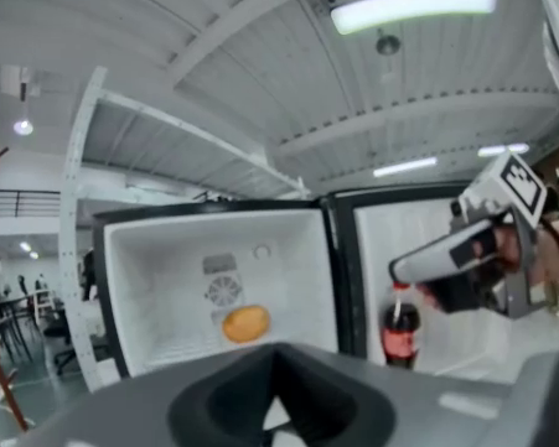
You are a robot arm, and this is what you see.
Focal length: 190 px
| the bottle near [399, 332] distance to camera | 23.3cm |
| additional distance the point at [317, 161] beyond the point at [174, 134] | 269.5cm |
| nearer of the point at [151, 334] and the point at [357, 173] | The point at [151, 334] |
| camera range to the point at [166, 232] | 29.6cm |
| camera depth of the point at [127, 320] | 21.8cm |
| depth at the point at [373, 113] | 221.7cm |
